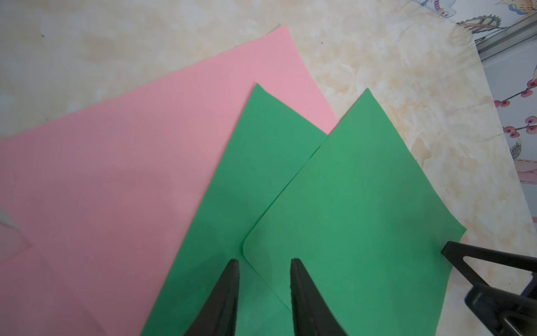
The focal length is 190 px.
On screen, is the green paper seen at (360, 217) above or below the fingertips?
In the 2D image, the green paper seen at (360, 217) is above the fingertips.
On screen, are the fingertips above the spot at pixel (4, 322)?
Yes.
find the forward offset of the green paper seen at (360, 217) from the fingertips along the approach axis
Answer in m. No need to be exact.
Approx. 0.06m.
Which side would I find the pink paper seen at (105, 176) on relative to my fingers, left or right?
Should be left.
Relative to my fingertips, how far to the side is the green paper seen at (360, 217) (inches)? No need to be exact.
Roughly 3in right for the green paper seen at (360, 217).
